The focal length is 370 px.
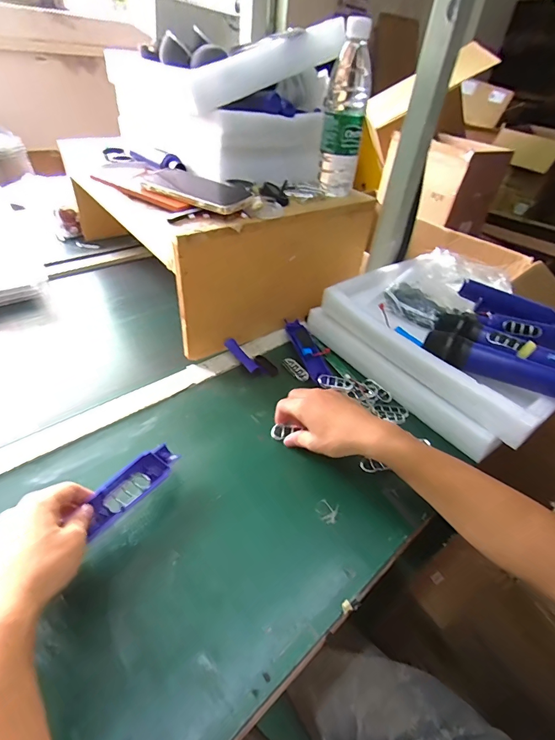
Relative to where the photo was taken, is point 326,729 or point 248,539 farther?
point 326,729

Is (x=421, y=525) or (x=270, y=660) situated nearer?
(x=270, y=660)

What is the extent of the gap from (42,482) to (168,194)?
1.331 feet

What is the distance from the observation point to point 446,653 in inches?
30.06

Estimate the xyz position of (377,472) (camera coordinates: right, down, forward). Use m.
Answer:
(0.123, 0.127, 0.460)

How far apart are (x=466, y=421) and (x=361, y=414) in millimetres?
163

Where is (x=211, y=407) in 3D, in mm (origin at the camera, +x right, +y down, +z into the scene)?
(-96, 55, 538)

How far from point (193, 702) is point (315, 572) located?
0.145 m

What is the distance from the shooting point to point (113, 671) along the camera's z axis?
0.303 metres

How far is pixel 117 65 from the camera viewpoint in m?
0.695

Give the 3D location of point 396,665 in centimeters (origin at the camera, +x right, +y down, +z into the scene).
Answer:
(15.3, 38.0, 47.9)

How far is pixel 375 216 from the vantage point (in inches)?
26.41

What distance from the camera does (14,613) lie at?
0.245 m

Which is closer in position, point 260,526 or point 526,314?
point 260,526

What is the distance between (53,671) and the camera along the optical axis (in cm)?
29.8

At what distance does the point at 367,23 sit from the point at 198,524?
70.0 centimetres

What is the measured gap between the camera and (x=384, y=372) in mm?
573

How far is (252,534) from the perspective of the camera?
398 millimetres

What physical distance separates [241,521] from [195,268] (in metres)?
0.327

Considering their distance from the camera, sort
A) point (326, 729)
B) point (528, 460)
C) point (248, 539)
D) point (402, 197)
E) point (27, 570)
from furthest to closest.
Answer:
point (528, 460), point (402, 197), point (326, 729), point (248, 539), point (27, 570)

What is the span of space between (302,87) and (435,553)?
97.5 cm

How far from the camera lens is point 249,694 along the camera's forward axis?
0.297 m

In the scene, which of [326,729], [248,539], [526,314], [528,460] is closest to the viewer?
[248,539]
